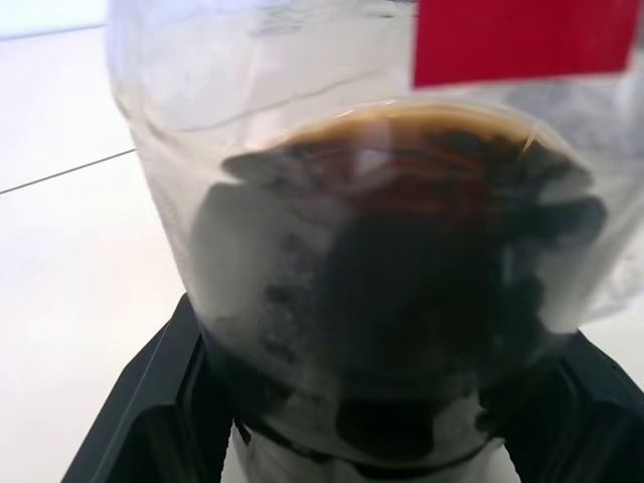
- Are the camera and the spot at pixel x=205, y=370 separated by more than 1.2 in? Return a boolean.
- True
